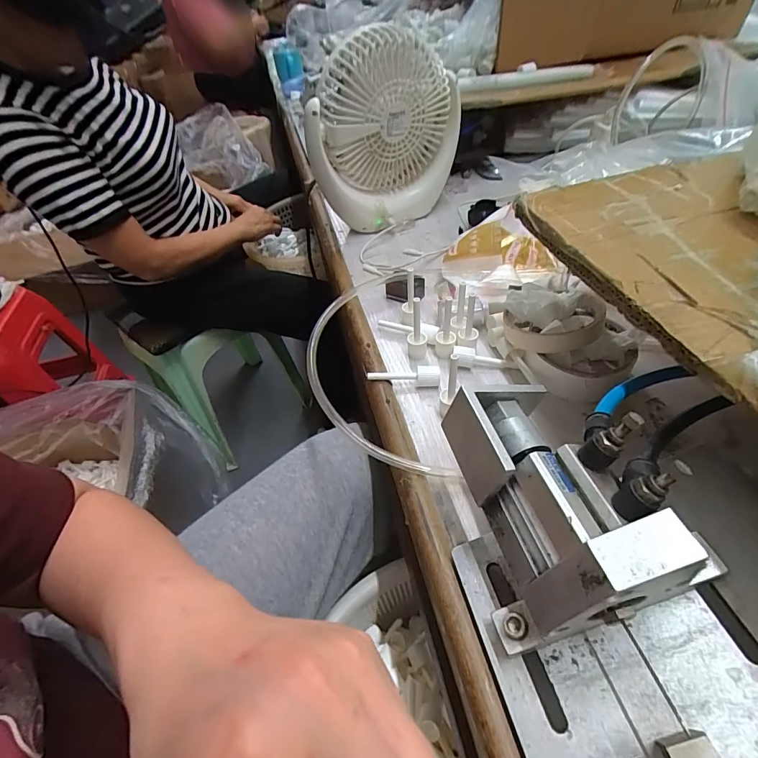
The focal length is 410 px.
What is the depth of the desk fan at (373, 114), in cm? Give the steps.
Endpoints: (376, 22), (376, 233)
Real size ≈ 26.6 cm
Size in the image = 233 - 22 = 211 px
Distance from the camera = focal length * real size / size in the image = 410 * 26.6 / 211 = 51.7 cm
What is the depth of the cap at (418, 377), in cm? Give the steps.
Endpoints: (366, 376), (440, 376)
Real size ≈ 6.7 cm
Size in the image = 440 - 366 = 74 px
Distance from the camera = focal length * real size / size in the image = 410 * 6.7 / 74 = 37.1 cm
